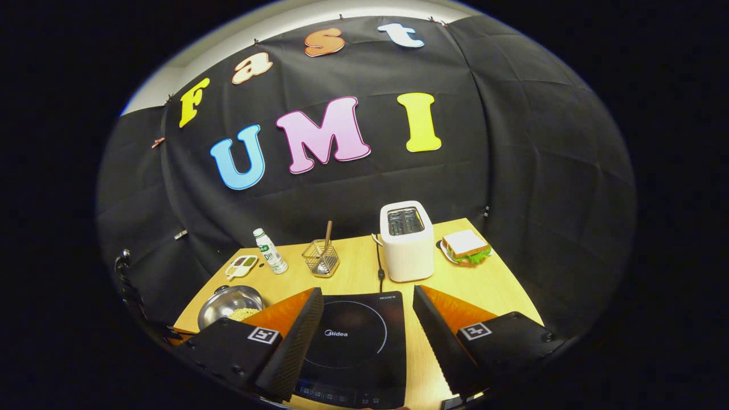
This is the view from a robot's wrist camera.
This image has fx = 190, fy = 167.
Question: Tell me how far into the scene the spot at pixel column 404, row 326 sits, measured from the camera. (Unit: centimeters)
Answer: 26.8 cm.

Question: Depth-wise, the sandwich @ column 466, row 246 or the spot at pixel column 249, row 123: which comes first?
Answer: The sandwich @ column 466, row 246.

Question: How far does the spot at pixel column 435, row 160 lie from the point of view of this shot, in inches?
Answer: 28.8 in.

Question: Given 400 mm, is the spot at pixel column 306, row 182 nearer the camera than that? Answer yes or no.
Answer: No.

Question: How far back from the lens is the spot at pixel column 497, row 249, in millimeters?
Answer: 759 mm.

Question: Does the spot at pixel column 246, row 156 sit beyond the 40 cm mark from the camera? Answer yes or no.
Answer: Yes.

